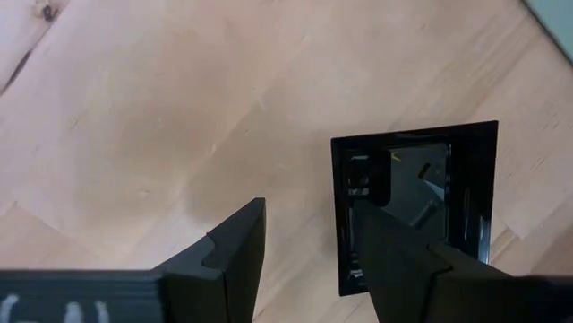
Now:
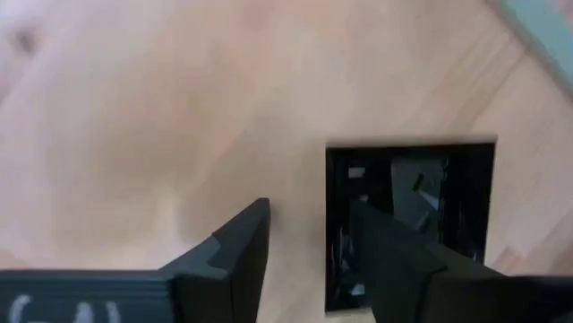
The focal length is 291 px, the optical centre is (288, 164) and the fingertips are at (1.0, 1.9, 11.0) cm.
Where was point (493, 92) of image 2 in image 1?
[502, 75]
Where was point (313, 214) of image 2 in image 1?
[319, 198]
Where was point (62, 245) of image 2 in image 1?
[84, 216]
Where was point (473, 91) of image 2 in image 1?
[479, 75]
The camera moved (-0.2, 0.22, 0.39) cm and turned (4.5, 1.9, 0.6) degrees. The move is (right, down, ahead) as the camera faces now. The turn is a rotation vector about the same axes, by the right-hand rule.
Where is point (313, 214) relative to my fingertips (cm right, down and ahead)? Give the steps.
Match in image 1: (319, 198)
Lens distortion: small
Without the rotation = (319, 198) rotated by (-4.5, -1.9, -0.6) degrees = (310, 221)
Parallax in y = 221 - 214 = 7 px, too small to triangulate
Estimated depth ≈ 11.3 cm
Right of the camera = (x - centre x) · depth / focal length = (313 - 288) · 11.3 / 291 = 1.0 cm
Down from the camera = (y - centre y) · depth / focal length = (214 - 164) · 11.3 / 291 = 1.9 cm
From the fingertips = (right, down, depth) - fingertips = (1.0, 1.9, 11.3) - (1.0, 1.9, 11.0) = (0.0, 0.0, 0.3) cm
Would the fingertips close on that exact spot? yes
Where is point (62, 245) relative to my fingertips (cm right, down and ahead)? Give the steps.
Match in image 1: (84, 216)
Lens distortion: small
Without the rotation = (84, 216) rotated by (-4.5, -1.9, -0.6) degrees = (66, 244)
Parallax in x = 66 - 62 = 4 px, too small to triangulate
Estimated depth ≈ 10.2 cm
Right of the camera ≈ -8.1 cm
Down from the camera ≈ 2.9 cm
From the fingertips = (right, down, depth) - fingertips = (-8.1, 2.9, 10.2) - (1.0, 1.9, 11.0) = (-9.1, 1.0, -0.8) cm
Would the fingertips close on that exact spot? no
